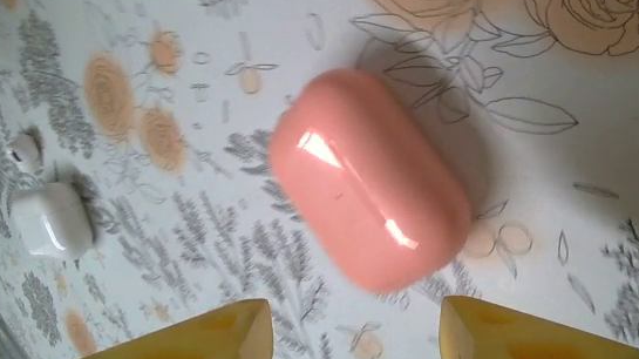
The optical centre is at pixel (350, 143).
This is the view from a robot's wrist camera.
- Find x, y, z, in cm, such that the earbud is at the fingertip point plus (x, y, z) along the camera axes x right, y down, z forward.
= [-19.2, -3.2, 17.2]
